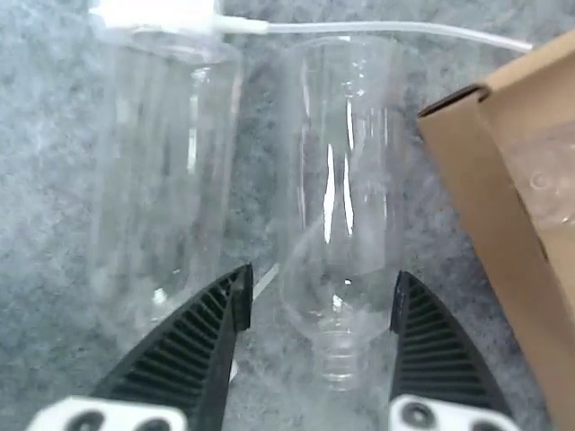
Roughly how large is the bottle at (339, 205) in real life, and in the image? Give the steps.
Physical size ~ 13.9 cm
Edge pixels: (338, 390), (341, 37)
Size in the image = sqrt((341 - 338)**2 + (390 - 37)**2) = 353 px
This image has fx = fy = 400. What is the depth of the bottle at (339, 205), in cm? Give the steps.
Distance from the camera = focal length * physical size / size in the image = 400 * 13.9 / 353 = 15.8 cm
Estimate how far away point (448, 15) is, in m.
0.16
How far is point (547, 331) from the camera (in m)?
0.14
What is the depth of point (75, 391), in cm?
15.7
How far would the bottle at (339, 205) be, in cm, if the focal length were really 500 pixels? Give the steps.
Distance from the camera = focal length * physical size / size in the image = 500 * 13.9 / 353 = 19.7 cm
